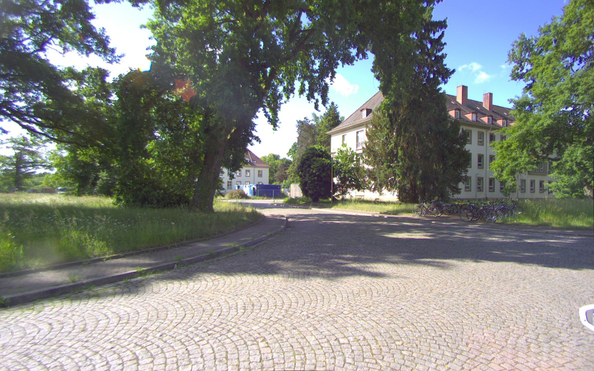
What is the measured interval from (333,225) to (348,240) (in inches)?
171

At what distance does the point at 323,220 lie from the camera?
15780 mm

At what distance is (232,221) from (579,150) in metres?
32.8

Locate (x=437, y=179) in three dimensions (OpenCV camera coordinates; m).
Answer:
(11.67, -0.68, 25.64)

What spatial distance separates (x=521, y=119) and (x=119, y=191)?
4029 cm

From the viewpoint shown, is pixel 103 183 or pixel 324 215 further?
pixel 103 183

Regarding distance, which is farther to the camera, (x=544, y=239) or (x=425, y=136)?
(x=425, y=136)

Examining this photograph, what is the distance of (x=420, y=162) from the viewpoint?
1034 inches

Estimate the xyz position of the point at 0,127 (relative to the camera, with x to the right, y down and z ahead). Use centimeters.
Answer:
(-2050, -398, 2087)

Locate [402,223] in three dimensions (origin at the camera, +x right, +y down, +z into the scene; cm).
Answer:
(479, 161, 1419)

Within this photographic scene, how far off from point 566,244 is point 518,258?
10.6 feet

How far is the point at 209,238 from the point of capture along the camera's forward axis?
31.0 feet

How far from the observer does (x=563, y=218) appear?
1515 cm

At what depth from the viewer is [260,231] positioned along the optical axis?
11.3 m

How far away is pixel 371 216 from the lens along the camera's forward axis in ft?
60.9

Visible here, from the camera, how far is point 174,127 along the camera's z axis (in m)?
17.2

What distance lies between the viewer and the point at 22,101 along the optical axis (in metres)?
20.5

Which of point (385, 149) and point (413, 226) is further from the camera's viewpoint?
point (385, 149)

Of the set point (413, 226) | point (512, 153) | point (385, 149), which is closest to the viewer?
point (413, 226)

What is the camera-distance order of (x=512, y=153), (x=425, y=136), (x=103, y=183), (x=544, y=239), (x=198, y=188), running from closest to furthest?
(x=544, y=239), (x=198, y=188), (x=425, y=136), (x=512, y=153), (x=103, y=183)

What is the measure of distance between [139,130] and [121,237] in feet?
30.0

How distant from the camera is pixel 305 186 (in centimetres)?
3610

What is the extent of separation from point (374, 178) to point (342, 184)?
17.1 ft
